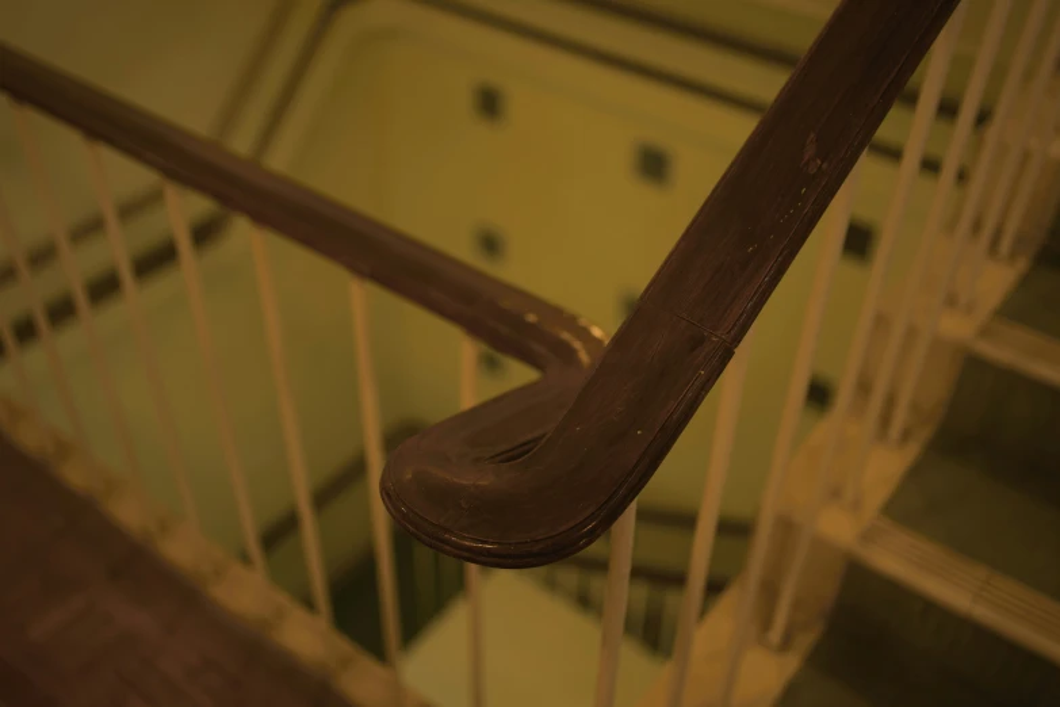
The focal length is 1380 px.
The distance from the vertical metal rod at pixel 895,230 to the spot at pixel 530,485 is 2.5 ft.
The scene depth at the spot at pixel 737,314 is 4.7 ft.
As the crow flies, the spot at pixel 737,314 to the spot at pixel 645,375 is 0.4 ft.
Ranking the spot at pixel 530,485 and the vertical metal rod at pixel 895,230 by depth, the farther comes out as the vertical metal rod at pixel 895,230.
The distance from the camera to the spot at pixel 645,375 is 4.6 ft.
The spot at pixel 995,443 is at a depth of 7.8 ft.
